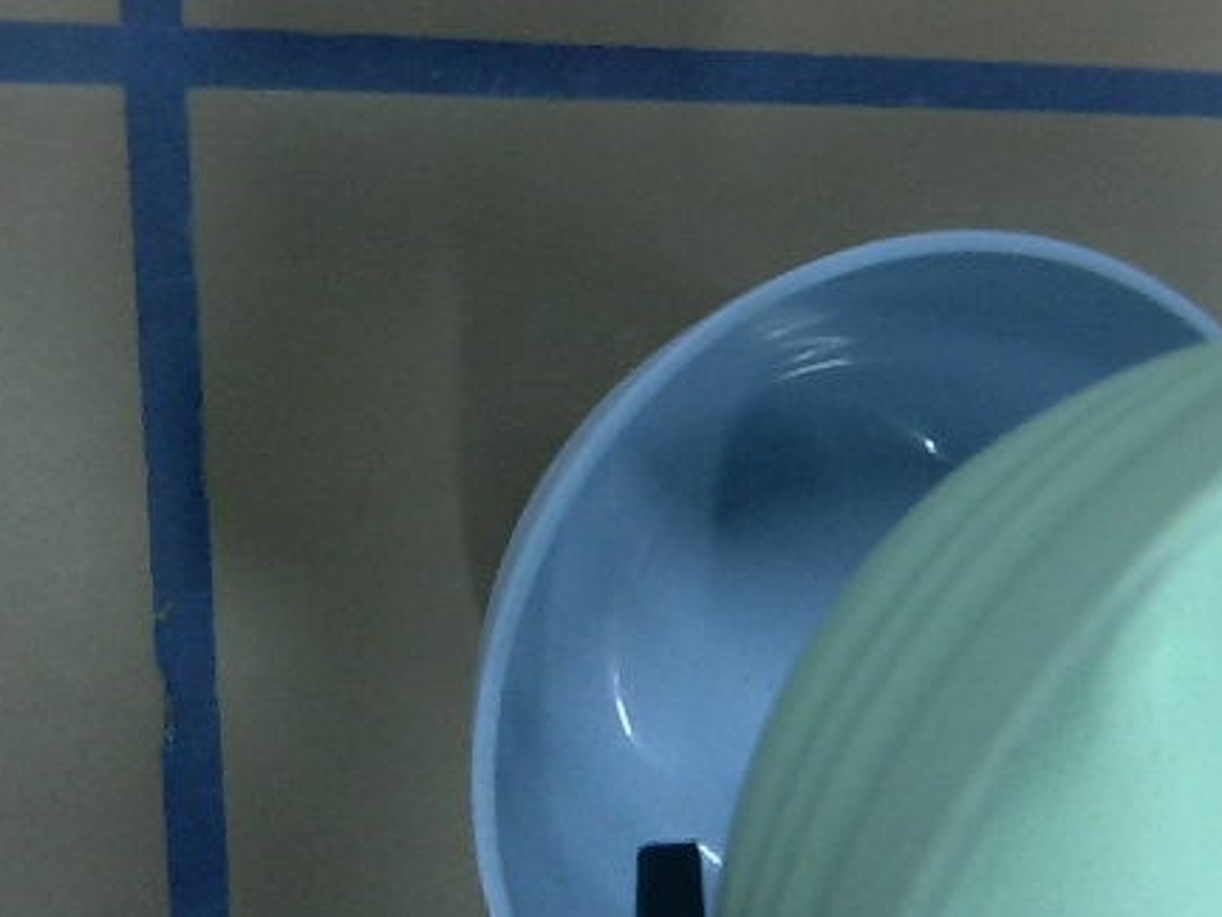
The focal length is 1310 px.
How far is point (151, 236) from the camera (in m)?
0.222
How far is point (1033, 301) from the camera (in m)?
0.208
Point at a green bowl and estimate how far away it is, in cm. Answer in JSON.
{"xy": [1144, 742], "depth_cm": 17.3}
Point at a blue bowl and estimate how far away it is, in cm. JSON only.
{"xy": [685, 544], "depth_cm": 24.6}
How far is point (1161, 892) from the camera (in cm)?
17.6
